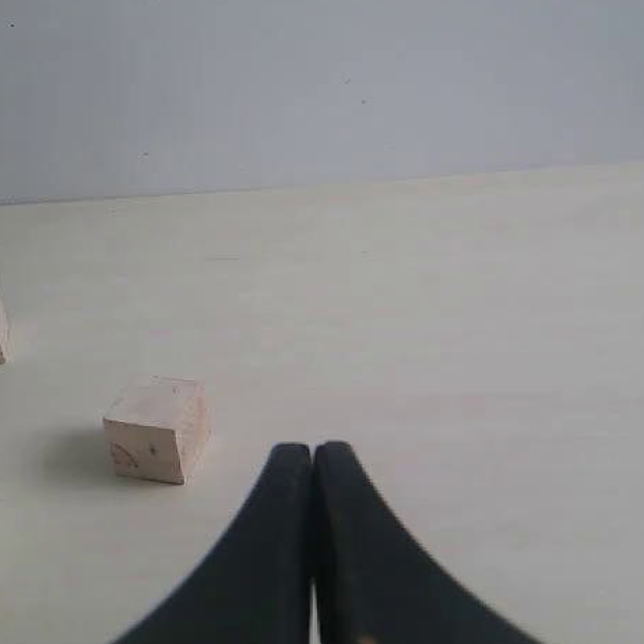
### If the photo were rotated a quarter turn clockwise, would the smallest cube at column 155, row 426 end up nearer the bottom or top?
top

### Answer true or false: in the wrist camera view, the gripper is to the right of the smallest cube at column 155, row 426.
true

